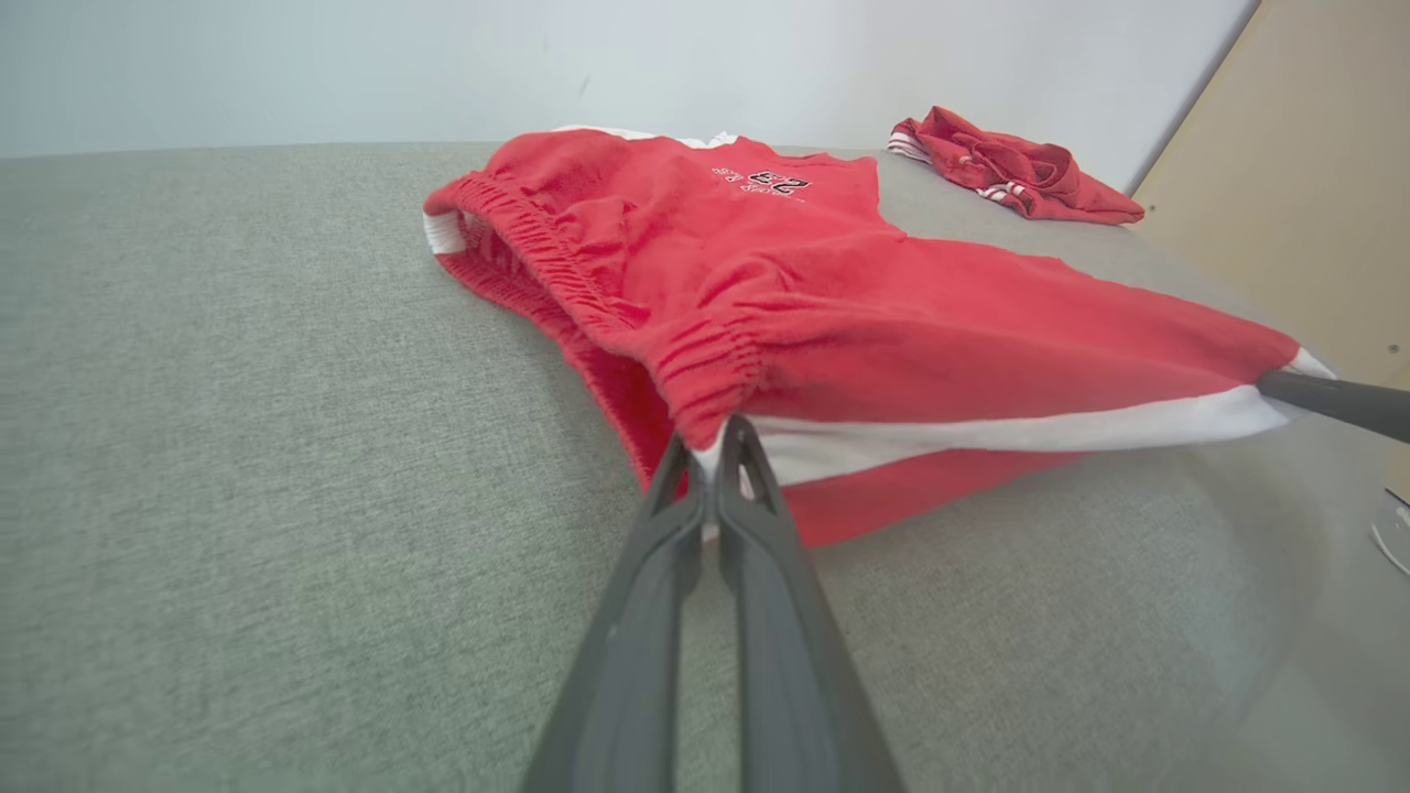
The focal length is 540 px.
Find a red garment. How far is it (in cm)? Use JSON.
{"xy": [1020, 172], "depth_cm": 43.7}
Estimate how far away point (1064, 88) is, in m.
0.868
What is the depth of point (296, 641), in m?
0.120
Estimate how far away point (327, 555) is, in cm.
13.3
